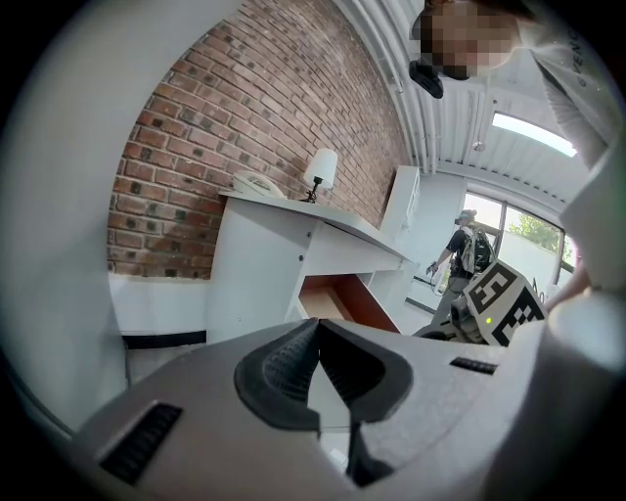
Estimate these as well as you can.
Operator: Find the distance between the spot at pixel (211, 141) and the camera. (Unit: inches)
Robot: around 16.0 inches
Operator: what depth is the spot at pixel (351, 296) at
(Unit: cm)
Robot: around 44.8 centimeters
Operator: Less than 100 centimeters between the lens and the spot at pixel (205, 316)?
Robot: yes
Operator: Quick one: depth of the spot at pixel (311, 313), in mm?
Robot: around 342 millimeters
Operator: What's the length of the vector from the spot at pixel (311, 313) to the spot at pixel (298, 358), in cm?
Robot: around 28.2 centimeters
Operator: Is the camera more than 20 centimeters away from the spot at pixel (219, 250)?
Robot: yes
